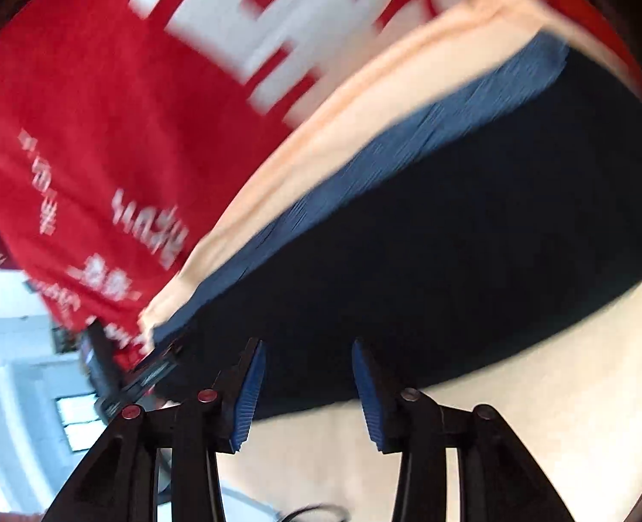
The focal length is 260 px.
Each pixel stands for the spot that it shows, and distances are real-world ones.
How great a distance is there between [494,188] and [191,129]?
244 millimetres

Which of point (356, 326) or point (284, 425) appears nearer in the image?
point (356, 326)

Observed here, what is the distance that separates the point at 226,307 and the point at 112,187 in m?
0.212

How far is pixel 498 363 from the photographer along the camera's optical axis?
0.373ft

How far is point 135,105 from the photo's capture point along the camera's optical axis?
0.541 feet

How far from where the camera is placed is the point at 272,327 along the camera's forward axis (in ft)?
0.747

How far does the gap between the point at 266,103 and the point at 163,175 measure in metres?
0.141

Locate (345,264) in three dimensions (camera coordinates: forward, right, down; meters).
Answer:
(0.183, 0.017, 0.002)

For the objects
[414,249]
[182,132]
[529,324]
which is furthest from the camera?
[182,132]

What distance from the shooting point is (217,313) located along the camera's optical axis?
27.6 centimetres

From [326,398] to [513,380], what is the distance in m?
0.142

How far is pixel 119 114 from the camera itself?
0.169m

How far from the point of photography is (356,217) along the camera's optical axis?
179 millimetres

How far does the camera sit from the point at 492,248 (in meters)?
0.122

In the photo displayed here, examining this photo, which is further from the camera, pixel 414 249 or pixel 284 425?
pixel 284 425

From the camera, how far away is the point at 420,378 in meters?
0.143

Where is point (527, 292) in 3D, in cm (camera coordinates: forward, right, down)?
(10.8, 11.1, 1.4)

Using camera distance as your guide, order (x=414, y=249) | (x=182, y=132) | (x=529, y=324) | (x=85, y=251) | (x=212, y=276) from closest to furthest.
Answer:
(x=529, y=324) < (x=414, y=249) < (x=182, y=132) < (x=212, y=276) < (x=85, y=251)

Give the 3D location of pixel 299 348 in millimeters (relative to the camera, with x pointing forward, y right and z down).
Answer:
(207, -18, 72)

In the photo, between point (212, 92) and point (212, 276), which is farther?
point (212, 276)

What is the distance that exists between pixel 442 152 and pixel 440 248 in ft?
0.197

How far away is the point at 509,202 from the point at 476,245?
0.032 metres

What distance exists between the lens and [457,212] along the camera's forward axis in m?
0.136
